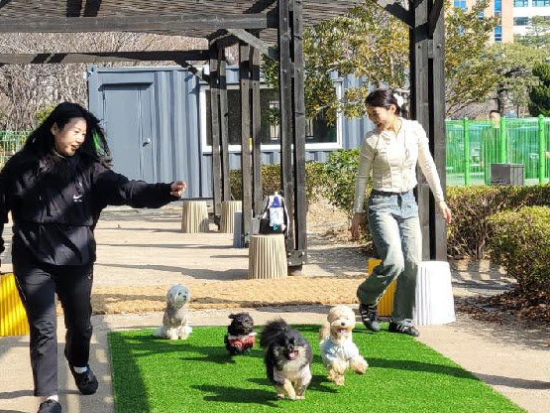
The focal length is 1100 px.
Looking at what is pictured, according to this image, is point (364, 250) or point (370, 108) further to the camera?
point (364, 250)

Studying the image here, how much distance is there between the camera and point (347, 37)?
859 inches

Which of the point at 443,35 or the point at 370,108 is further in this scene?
the point at 443,35

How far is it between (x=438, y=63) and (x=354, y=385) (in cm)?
404

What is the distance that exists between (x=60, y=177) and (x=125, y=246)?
11.7 meters

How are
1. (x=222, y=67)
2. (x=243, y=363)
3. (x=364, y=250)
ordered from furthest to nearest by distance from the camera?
(x=222, y=67) → (x=364, y=250) → (x=243, y=363)

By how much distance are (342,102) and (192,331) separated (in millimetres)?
14782

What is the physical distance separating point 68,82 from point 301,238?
98.6ft

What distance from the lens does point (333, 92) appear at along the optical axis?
23.3 metres

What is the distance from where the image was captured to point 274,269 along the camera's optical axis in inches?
504

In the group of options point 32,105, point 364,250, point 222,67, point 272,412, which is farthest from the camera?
point 32,105

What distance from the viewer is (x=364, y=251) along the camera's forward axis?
50.5ft

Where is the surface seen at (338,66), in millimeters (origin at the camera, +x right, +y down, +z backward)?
(1275, -2819, -22057)

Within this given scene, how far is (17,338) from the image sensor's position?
9187mm

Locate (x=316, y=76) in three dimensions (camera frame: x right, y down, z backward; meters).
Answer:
(0.86, -2.67, -22.63)

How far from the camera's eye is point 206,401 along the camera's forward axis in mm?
6540

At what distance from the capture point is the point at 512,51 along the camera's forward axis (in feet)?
201

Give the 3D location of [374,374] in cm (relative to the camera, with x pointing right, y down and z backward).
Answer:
(65, 110, -722)

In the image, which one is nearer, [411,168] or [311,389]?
[311,389]

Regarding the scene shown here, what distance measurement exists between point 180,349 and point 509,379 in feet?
8.26

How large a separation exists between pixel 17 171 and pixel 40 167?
14 cm

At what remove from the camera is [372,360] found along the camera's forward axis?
7.64 meters

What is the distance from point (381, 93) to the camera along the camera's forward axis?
833cm
